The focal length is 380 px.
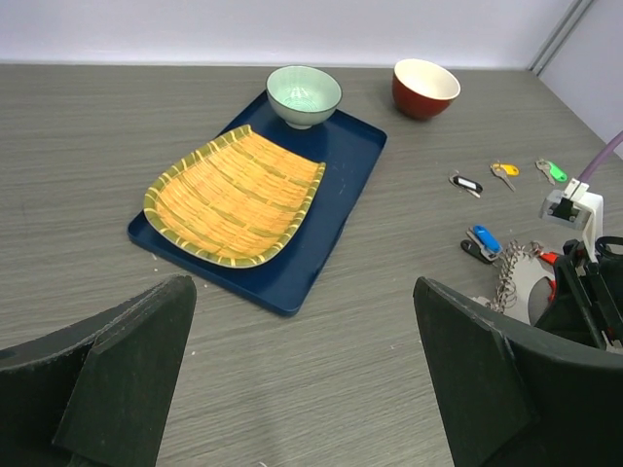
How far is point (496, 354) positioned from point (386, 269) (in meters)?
0.38

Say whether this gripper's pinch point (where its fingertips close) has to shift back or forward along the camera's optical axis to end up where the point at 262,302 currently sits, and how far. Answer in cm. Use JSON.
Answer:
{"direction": "forward", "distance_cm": 24.3}

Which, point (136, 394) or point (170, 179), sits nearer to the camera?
point (136, 394)

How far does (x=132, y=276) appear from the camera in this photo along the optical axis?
39.3cm

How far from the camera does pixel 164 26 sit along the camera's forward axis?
59.6 cm

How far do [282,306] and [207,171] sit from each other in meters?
0.20

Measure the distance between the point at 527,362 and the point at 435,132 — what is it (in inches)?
25.06

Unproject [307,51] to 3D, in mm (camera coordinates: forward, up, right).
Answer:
(704, 341, -10)

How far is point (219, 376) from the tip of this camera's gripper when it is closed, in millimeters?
247

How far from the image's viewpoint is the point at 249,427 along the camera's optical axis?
33.4 centimetres

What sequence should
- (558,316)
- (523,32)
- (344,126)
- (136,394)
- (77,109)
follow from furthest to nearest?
(523,32) → (344,126) → (77,109) → (558,316) → (136,394)

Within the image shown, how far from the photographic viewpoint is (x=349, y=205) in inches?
20.09

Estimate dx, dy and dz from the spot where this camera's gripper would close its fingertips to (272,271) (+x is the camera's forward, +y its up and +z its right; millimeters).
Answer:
(278, -22, -42)

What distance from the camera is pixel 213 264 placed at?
1.365ft

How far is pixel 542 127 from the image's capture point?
0.74m

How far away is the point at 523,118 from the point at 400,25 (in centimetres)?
30.0

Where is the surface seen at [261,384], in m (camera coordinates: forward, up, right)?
(0.357, -0.140, -0.048)

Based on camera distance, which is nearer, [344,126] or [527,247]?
[527,247]

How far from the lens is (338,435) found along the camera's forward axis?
34.4 cm

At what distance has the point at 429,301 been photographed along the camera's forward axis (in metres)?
0.13

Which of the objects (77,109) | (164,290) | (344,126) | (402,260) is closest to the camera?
(164,290)

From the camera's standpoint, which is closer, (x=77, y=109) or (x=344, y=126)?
(x=77, y=109)

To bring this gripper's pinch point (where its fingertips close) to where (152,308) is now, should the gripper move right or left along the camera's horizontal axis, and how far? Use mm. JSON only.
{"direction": "left", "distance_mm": 43}

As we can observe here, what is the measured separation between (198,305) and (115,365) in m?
0.31

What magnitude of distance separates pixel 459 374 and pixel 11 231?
0.46 metres

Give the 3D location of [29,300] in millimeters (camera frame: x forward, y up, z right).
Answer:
(358, -61, -268)

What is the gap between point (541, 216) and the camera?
0.38m
